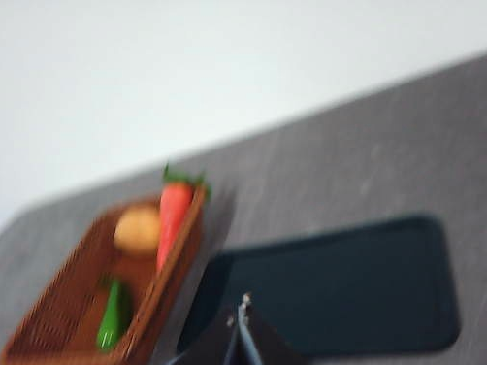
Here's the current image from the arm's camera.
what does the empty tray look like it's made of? probably dark coated metal
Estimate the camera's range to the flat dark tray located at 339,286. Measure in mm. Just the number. 423
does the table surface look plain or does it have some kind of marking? it looks mottled, with some faint lighter patches.
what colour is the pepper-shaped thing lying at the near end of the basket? it's bright green.
